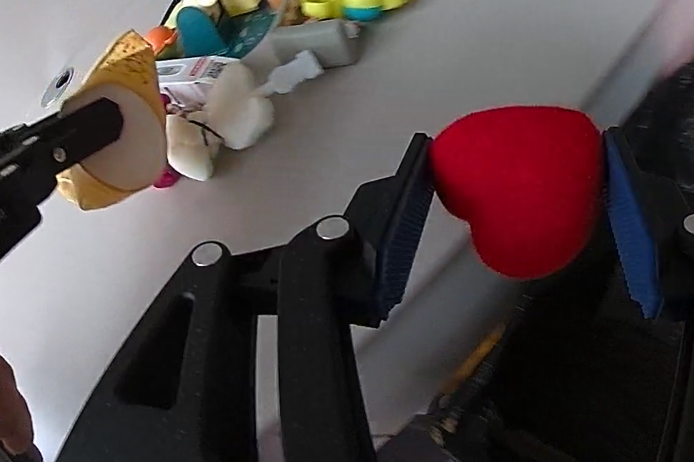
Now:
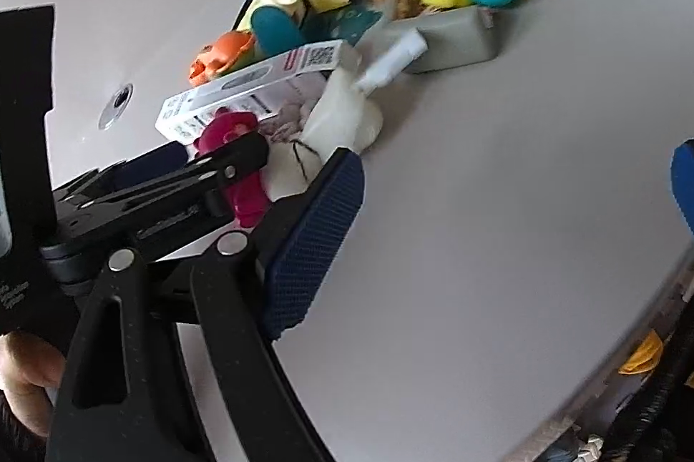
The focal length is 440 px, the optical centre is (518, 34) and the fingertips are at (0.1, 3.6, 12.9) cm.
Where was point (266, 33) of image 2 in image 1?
[187, 30]
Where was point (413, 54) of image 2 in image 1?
[289, 55]
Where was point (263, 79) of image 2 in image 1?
[177, 76]
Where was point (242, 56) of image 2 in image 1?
[166, 48]
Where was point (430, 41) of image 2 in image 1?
[303, 46]
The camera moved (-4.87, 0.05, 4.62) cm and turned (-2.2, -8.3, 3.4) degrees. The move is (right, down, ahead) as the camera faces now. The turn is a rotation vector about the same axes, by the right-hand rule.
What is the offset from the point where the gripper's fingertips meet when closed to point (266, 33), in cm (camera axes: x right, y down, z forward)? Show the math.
Same point in image 1: (187, 30)
Lens distortion: too large to triangulate
Depth by eye ≈ 25.5 cm
Right of the camera ≈ -16.6 cm
Down from the camera ≈ -0.1 cm
Offset = (right, down, depth) − fingertips = (-16.6, -0.1, 25.5) − (0.1, 3.6, 12.9) = (-16.7, -3.7, 12.6) cm
Would closing now pinch that exact spot? no
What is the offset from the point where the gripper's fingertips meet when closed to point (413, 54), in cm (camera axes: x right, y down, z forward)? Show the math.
Same point in image 1: (289, 55)
Lens distortion: too large to triangulate
Depth by eye ≈ 20.8 cm
Right of the camera = (x − centre x) × depth / focal length = (413 − 518) × 20.8 / 440 = -5.0 cm
Down from the camera = (y − centre y) × depth / focal length = (54 − 34) × 20.8 / 440 = 0.9 cm
Offset = (right, down, depth) − fingertips = (-5.0, 0.9, 20.8) − (0.1, 3.6, 12.9) = (-5.1, -2.7, 7.9) cm
Would closing now pinch that exact spot? no
